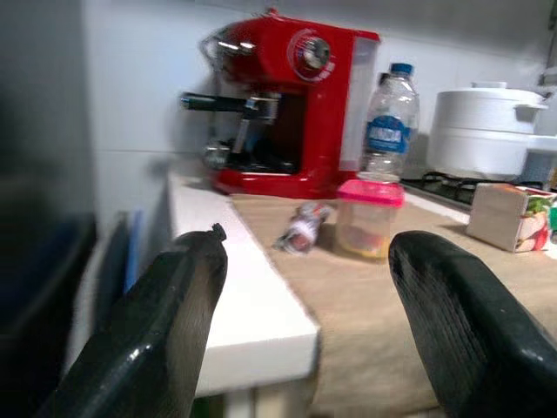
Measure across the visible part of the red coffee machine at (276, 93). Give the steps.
Actual size ≈ 26.4 cm
Endpoints: (259, 193), (289, 18)
Apparent size = √((289 - 259)² + (193 - 18)²) = 178 px
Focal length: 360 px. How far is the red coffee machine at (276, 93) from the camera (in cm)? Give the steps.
Distance = focal length · actual size / apparent size = 360 · 26.4 / 178 = 53.4 cm
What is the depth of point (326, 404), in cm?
24.8
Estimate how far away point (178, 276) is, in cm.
7.1
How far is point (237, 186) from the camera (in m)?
0.56
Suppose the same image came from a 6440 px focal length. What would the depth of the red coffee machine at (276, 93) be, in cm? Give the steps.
Distance = focal length · actual size / apparent size = 6440 · 26.4 / 178 = 955.1 cm
